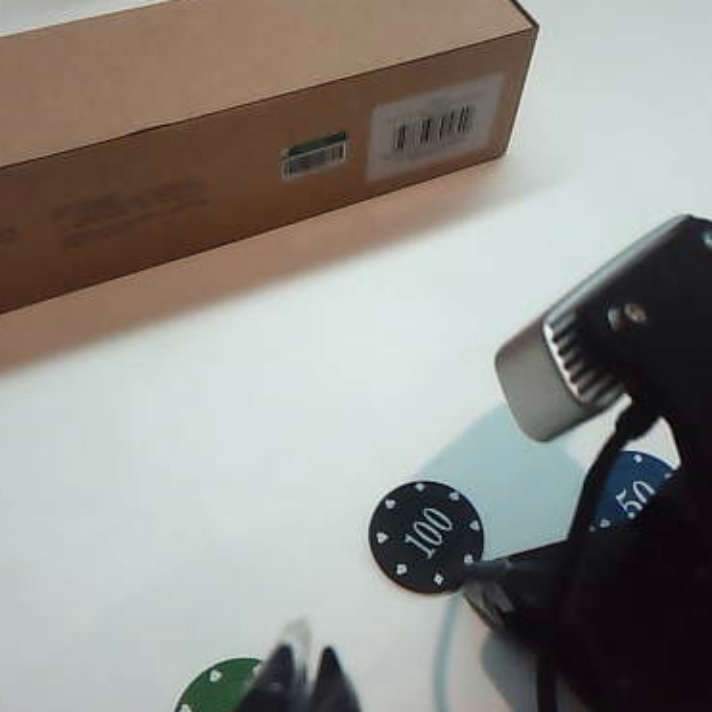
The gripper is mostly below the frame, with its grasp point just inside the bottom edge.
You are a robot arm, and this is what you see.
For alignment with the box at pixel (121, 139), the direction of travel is left.
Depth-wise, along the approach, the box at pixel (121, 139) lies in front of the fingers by 0.220 m.
